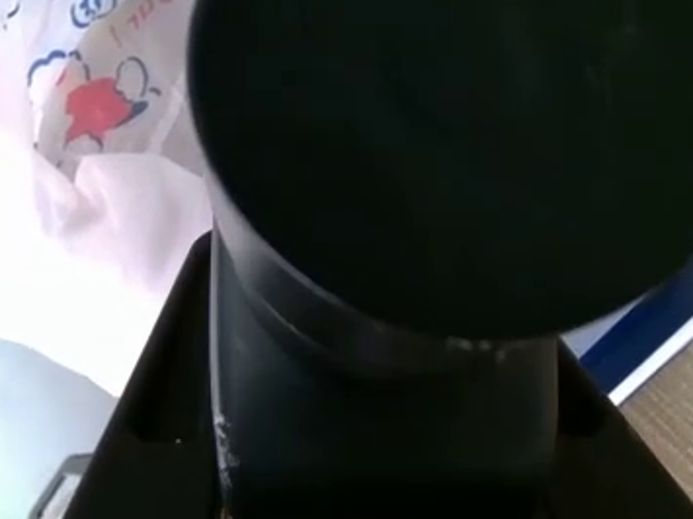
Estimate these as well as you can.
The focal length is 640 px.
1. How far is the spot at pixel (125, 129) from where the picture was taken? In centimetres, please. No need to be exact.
around 32 cm
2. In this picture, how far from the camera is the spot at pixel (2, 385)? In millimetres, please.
around 1325 mm
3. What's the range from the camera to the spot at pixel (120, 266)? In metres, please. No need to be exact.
around 0.27 m
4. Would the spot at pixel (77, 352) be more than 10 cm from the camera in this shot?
yes
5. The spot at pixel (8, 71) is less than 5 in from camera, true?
no
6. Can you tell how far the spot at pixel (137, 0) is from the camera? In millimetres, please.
around 333 mm
